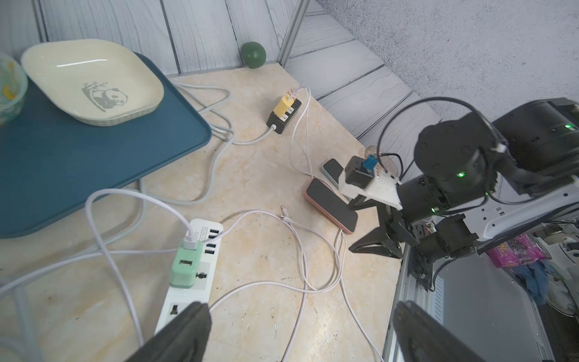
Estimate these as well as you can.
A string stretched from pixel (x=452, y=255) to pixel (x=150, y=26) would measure 31.4 inches.
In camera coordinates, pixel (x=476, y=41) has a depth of 21.8 inches.
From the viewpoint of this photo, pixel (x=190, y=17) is 17.0 inches away.
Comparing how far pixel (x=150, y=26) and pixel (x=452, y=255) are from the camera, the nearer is pixel (x=150, y=26).
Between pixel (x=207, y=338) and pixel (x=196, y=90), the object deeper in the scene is pixel (x=196, y=90).
